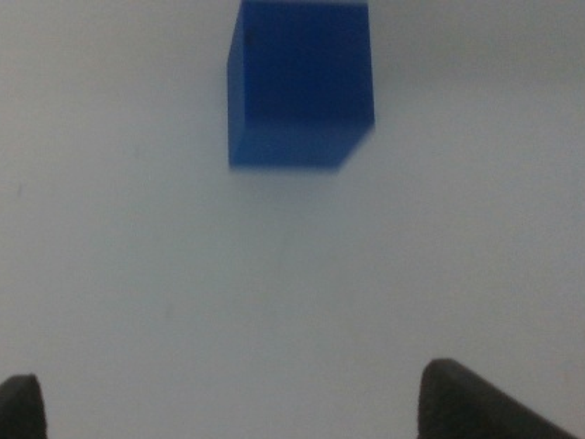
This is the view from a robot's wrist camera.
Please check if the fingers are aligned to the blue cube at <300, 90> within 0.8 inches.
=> nope
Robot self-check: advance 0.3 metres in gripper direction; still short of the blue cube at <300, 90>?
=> nope
